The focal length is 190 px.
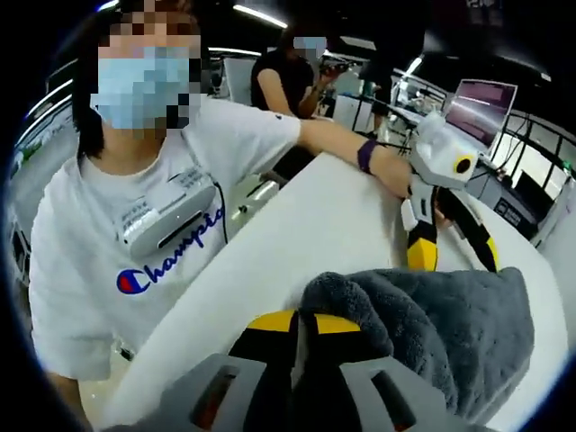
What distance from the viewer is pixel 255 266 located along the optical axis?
15.7cm

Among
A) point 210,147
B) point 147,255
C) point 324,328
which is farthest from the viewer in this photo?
point 210,147

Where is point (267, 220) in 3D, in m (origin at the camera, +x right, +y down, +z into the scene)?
(-0.033, -0.005, 0.200)

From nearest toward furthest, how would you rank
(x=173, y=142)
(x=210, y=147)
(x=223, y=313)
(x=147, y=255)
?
(x=223, y=313) → (x=147, y=255) → (x=173, y=142) → (x=210, y=147)

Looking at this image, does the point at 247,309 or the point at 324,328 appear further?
the point at 247,309

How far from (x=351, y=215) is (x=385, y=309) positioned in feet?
0.47

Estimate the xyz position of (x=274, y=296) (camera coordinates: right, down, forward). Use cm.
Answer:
(-1.9, 5.5, 14.0)

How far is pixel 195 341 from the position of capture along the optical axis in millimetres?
101

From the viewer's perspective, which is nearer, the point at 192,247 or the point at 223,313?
the point at 223,313

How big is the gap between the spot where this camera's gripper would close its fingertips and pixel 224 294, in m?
0.07

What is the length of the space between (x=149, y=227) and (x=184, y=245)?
4.46 inches

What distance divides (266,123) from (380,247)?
303 millimetres

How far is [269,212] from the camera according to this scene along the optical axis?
21.0 centimetres

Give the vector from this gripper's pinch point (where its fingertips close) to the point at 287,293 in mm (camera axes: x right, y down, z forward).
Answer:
(-20, -2, 16)

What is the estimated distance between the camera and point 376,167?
0.29 metres

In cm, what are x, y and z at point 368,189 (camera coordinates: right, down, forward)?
(10.9, -5.7, 28.2)

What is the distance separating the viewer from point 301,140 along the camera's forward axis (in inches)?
15.33

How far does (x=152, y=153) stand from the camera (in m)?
0.20

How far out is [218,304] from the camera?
0.414 feet

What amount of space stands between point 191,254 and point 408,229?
1.015 feet

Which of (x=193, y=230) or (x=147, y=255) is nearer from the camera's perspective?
(x=147, y=255)

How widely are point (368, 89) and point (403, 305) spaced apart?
2.88 metres

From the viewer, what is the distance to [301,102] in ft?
2.57

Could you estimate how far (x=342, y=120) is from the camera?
2.92 metres

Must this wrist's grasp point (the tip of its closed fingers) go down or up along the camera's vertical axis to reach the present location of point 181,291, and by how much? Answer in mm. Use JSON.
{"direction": "down", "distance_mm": 46}

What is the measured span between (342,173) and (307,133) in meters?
0.14

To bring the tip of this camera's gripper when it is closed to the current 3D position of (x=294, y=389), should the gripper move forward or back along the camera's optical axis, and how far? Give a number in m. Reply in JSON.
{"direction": "back", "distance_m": 0.043}
